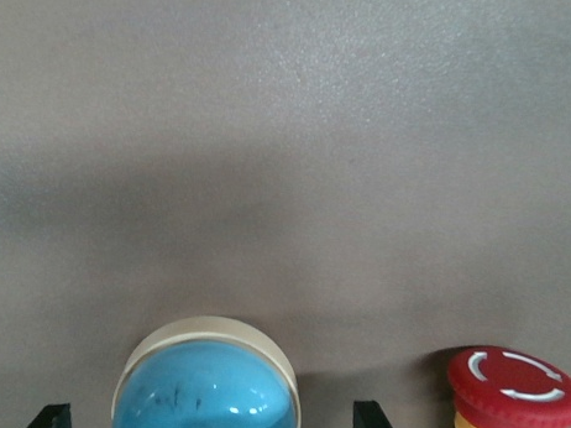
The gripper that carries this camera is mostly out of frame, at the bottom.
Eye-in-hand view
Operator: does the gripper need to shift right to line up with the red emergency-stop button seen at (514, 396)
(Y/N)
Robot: Y
